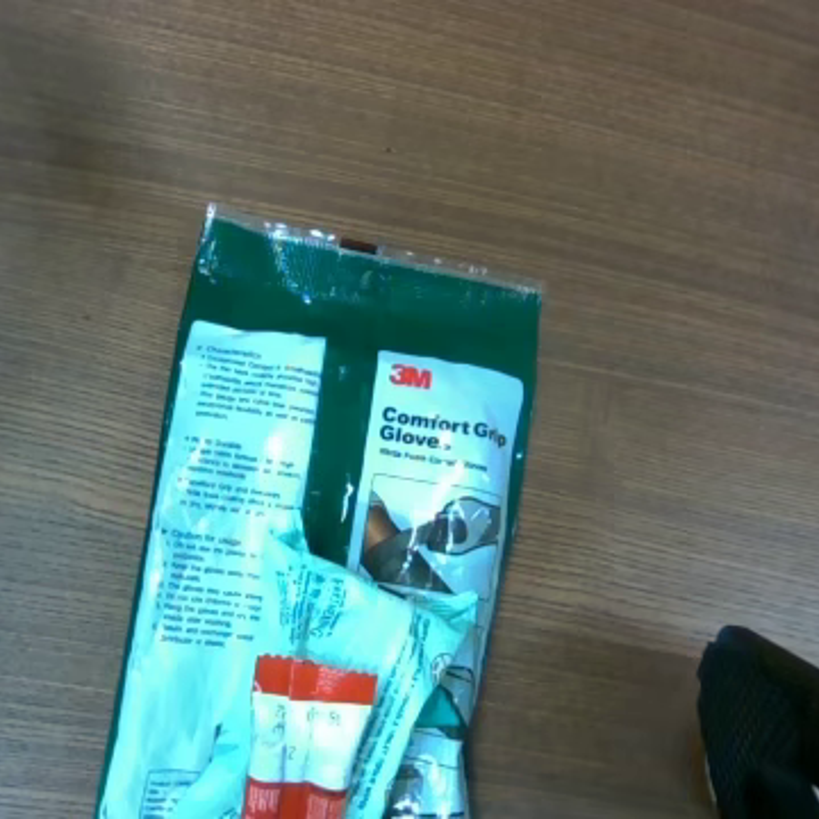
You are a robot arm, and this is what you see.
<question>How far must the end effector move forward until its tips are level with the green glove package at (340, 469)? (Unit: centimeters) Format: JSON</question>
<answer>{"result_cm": 15.9}</answer>
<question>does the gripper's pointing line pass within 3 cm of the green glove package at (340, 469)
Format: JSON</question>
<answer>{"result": false}</answer>
